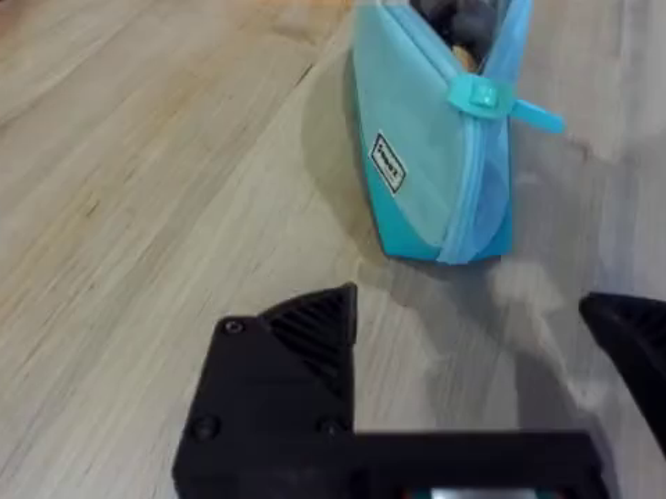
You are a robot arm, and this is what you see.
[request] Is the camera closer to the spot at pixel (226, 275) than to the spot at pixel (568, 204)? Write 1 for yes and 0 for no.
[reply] 1
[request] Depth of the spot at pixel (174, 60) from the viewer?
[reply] 372 millimetres.
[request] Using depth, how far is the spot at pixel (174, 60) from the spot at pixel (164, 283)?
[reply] 184 millimetres.
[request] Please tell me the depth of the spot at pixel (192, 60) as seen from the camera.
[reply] 373 millimetres.
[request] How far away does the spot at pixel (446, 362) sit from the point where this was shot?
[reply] 260 millimetres.
